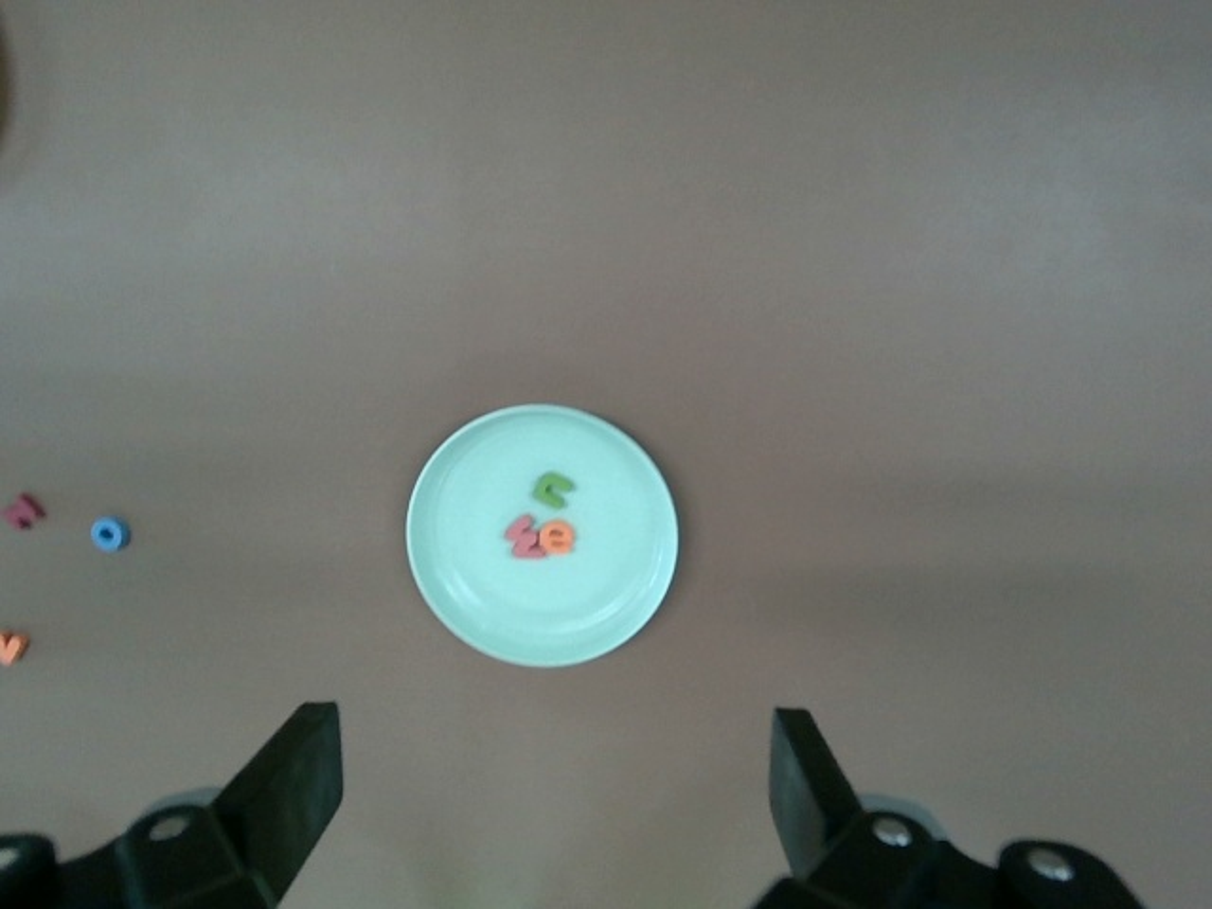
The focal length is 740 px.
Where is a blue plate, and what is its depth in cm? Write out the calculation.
Position in the image: (561, 606)
Edges: (408, 535), (677, 535)
Span in pixels = 677 - 408 = 269 px
Actual span: about 19.8 cm
Depth = focal length * actual span / span in pixels = 740 * 19.8 / 269 = 54.5 cm
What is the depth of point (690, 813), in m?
0.603
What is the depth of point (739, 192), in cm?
50.3
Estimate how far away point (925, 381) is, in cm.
52.3
